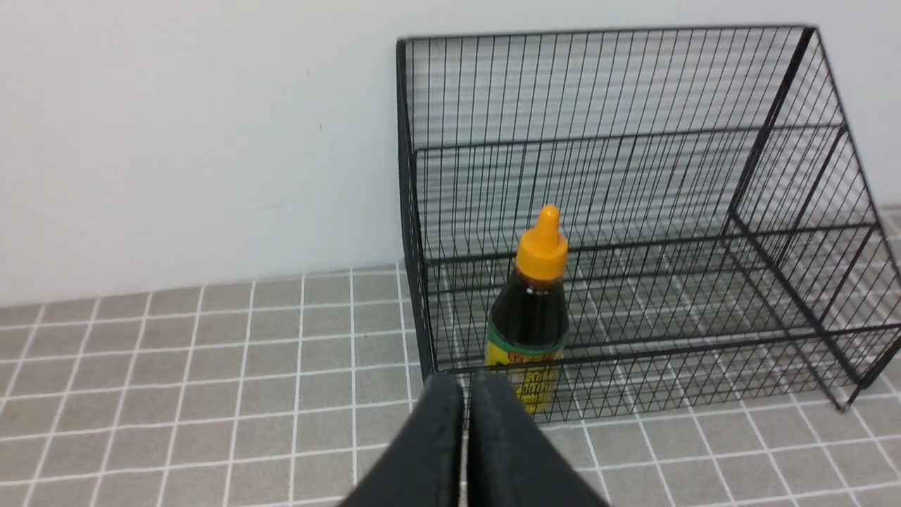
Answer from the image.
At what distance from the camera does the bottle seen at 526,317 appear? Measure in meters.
0.430

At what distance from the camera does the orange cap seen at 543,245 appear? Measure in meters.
0.399

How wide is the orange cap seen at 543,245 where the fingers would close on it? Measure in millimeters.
30

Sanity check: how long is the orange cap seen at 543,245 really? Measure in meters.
0.049

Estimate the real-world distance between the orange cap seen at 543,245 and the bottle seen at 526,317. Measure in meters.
0.058

